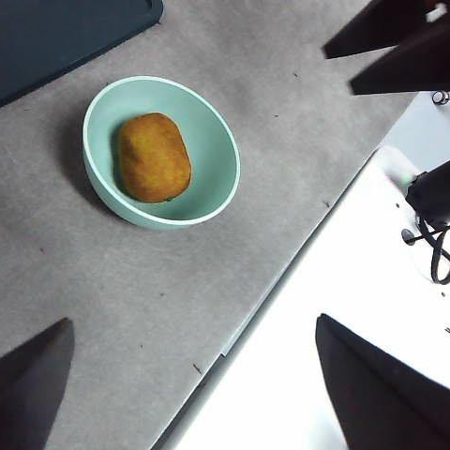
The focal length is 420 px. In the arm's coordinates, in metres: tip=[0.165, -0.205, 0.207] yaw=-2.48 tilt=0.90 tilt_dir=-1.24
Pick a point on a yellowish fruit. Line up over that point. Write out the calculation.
Yellowish fruit: at (155, 157)
Going straight down, the gripper lands at: (91, 394)
Gap right in the picture: about 0.021 m
Gap up in the picture: about 0.159 m
Picture right, in the arm's axes = (cos(yaw), sin(yaw)) = (cos(-2.48), sin(-2.48)) = (-0.789, -0.614)
Picture up, in the arm's axes = (-sin(yaw), cos(yaw)) = (0.614, -0.789)
Move = gap right * picture right + gap up * picture up = 0.021 * (-0.789, -0.614) + 0.159 * (0.614, -0.789) = (0.081, -0.138) m
New position = tip + move = (0.165, -0.205) + (0.081, -0.138) = (0.246, -0.343) m
Length of the move = sqrt(0.081^2 + (-0.138)^2) = 0.160 m
Lined up before moving (within 0.02 m)? 0.160 >= 0.02, so no
